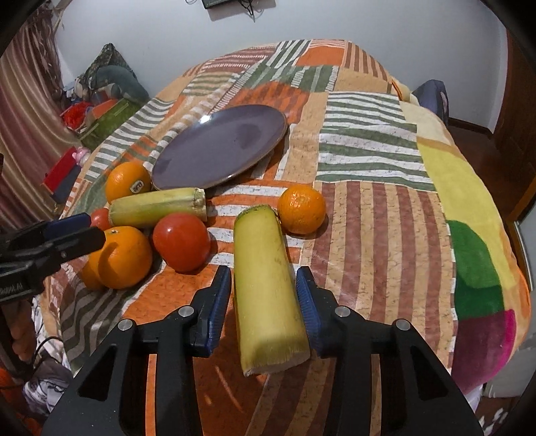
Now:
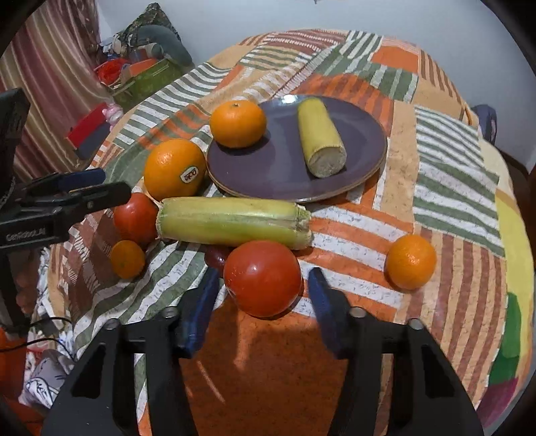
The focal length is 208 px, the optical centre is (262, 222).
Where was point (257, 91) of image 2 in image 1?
[192, 115]
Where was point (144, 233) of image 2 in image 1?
hidden
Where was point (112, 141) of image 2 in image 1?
[83, 177]
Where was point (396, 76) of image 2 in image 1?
[316, 72]
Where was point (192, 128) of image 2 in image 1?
[145, 156]
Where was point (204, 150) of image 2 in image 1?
[150, 169]
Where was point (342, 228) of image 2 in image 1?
[245, 198]
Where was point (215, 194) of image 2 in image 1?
hidden
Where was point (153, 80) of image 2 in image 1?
[115, 120]
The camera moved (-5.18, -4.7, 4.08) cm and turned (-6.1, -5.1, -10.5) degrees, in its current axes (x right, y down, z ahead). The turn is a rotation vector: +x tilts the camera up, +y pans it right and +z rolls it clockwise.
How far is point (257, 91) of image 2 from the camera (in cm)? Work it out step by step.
Same point in image 1: (192, 115)
Lens distortion: too large to triangulate
Estimated depth ≈ 27.4 cm
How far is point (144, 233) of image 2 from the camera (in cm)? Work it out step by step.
Same point in image 1: hidden, so can't triangulate
Estimated depth ≈ 16.3 cm
